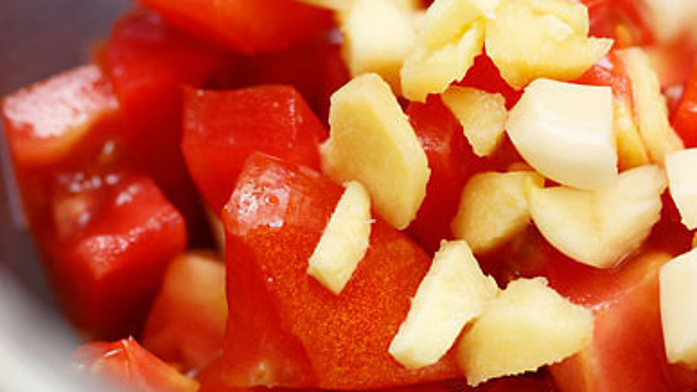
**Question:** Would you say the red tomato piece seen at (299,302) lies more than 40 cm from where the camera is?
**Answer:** nope

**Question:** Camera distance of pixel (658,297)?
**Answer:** about 23.6 cm

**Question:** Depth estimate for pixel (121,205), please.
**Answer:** about 25.3 cm

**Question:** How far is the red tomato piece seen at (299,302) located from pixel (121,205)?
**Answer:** about 3.2 cm

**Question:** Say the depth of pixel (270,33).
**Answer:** about 25.4 cm

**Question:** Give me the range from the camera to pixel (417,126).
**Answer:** about 24.1 cm

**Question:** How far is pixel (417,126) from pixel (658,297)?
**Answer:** about 3.1 cm

